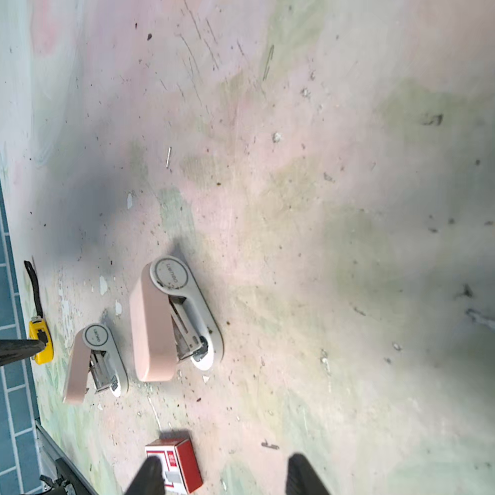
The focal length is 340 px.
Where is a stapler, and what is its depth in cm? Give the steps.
Position in the image: (176, 332)
Edge pixels: (154, 261), (180, 361)
Span in pixels = √((180 - 154)² + (361 - 261)²) = 103 px
Actual span ≈ 5.6 cm
Distance = focal length · actual span / span in pixels = 340 · 5.6 / 103 = 18.5 cm
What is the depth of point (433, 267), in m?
0.106
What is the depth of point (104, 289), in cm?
32.6
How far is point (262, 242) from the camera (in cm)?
15.9
